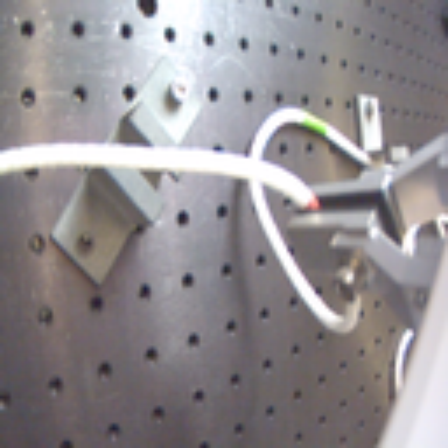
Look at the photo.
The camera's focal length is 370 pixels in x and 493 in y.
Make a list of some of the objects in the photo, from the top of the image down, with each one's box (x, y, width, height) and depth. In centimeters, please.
gray metal bracket: [52, 60, 151, 224], 16.0 cm
small metal plate: [116, 60, 87, 87], 14.8 cm
small metal plate: [357, 94, 25, 60], 27.6 cm
small metal plate: [52, 168, 109, 116], 16.0 cm
white cable: [396, 329, 17, 67], 31.1 cm

